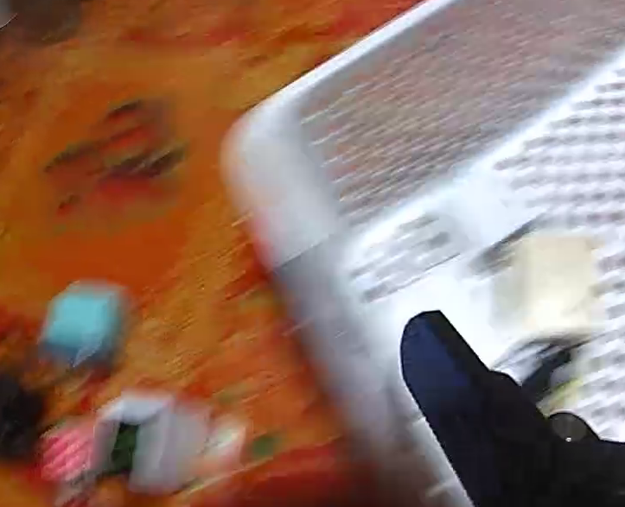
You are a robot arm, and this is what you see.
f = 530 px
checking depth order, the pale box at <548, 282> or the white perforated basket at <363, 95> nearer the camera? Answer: the white perforated basket
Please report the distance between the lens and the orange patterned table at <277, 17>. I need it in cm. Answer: 41.3 cm
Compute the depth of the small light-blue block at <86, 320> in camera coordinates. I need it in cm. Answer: 29.8 cm
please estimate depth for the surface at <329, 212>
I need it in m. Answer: 0.259 m
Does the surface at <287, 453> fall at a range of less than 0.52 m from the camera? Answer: yep
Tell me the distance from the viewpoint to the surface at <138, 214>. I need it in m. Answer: 0.363 m
